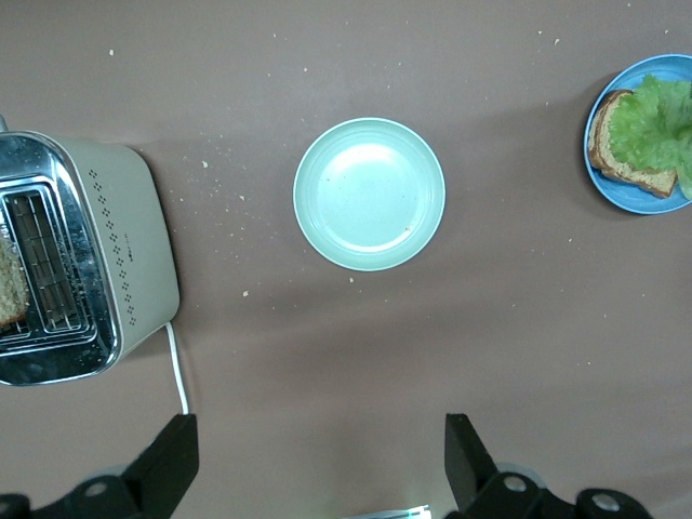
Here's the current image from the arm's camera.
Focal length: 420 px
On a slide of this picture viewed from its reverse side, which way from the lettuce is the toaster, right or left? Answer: right
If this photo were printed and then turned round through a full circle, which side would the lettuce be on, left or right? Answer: right
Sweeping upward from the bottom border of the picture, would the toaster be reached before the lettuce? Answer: yes
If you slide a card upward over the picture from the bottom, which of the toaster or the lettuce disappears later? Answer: the lettuce
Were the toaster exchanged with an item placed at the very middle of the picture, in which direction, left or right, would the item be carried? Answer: left
